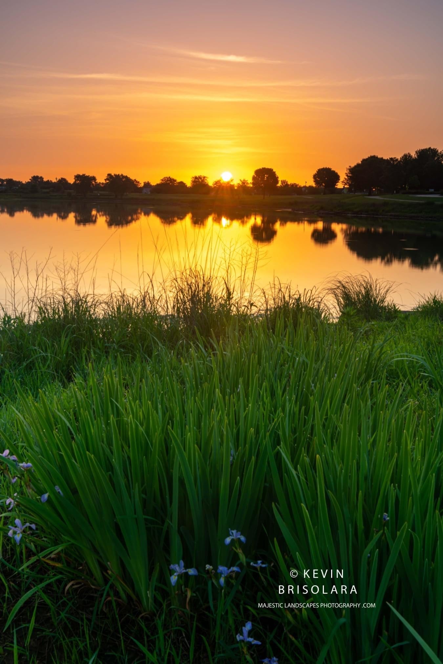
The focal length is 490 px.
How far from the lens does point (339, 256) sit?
29.5 meters

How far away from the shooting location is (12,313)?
6668 mm

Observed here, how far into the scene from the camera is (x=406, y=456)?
148cm

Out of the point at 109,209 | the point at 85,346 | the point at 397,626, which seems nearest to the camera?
the point at 397,626

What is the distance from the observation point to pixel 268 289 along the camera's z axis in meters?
9.45

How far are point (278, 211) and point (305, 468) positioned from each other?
77307 mm

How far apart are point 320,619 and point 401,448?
56 centimetres

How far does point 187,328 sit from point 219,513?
387 cm

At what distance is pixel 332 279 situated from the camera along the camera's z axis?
11.3 m

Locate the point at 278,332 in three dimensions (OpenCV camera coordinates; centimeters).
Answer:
(43, 0, 379)

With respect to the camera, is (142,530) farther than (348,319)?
No

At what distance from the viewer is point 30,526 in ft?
5.94

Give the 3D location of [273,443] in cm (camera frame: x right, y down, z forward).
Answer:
(19, 41, 182)

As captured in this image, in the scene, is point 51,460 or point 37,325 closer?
point 51,460

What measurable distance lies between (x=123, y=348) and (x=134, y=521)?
378 centimetres

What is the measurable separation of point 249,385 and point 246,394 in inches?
3.2

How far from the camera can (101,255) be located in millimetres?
26438

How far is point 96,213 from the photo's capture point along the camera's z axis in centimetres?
4925

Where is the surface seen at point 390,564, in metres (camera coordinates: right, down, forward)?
(0.40, 0.55, 1.17)

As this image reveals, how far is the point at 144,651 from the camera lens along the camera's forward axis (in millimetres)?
1334

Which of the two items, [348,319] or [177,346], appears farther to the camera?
[348,319]

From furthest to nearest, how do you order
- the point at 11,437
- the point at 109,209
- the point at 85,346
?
the point at 109,209 > the point at 85,346 > the point at 11,437

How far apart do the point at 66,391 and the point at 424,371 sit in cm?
276
